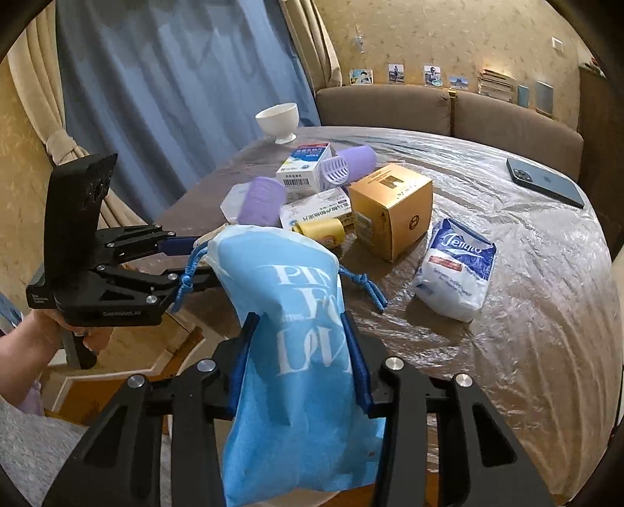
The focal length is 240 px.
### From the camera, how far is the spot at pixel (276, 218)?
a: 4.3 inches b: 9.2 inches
b

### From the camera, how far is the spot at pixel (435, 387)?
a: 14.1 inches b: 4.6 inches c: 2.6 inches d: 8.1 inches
c

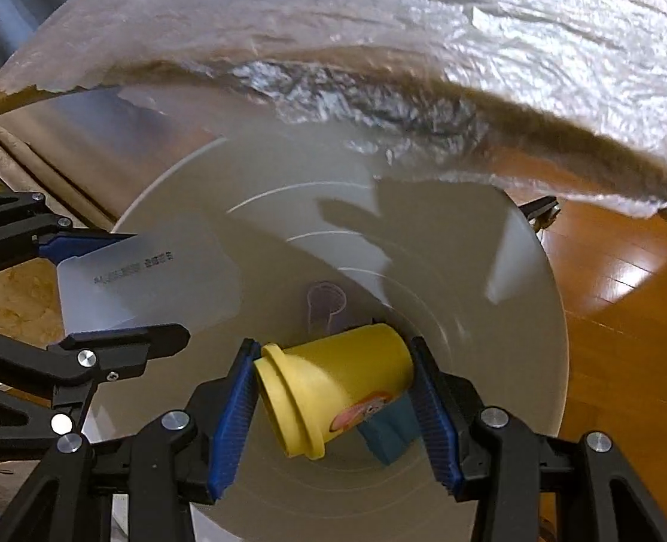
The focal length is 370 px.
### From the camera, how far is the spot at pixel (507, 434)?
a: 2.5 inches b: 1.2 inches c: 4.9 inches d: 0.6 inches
a

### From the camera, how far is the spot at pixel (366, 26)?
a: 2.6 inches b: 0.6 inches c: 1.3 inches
a

